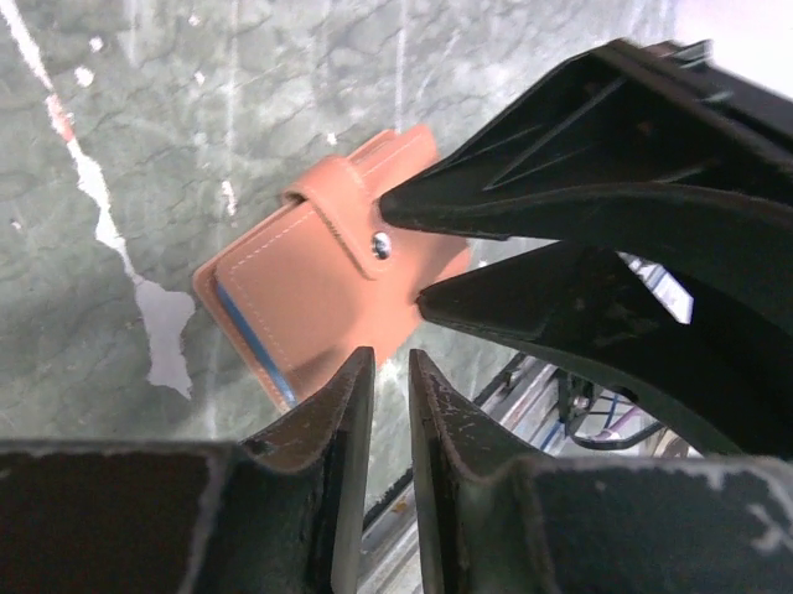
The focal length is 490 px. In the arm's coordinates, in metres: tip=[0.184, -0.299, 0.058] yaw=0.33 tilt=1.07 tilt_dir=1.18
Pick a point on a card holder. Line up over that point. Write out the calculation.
Card holder: pixel (324, 281)
Spot straight below the gripper: (338, 347)
Error right in the picture ≈ -0.005 m
Error up in the picture ≈ 0.024 m
Picture right, in the arm's axes = (cos(yaw), sin(yaw)) = (cos(0.33), sin(0.33)) = (0.946, 0.324)
Picture up, in the arm's axes = (-sin(yaw), cos(yaw)) = (-0.324, 0.946)
Move = error right * picture right + error up * picture up = -0.005 * (0.946, 0.324) + 0.024 * (-0.324, 0.946) = (-0.013, 0.021) m
New position = tip + move = (0.184, -0.299) + (-0.013, 0.021) = (0.171, -0.278) m
Distance to move = sqrt((-0.013)^2 + 0.021^2) = 0.025 m
Already lined up (within 0.02 m)? 0.025 >= 0.02, so no
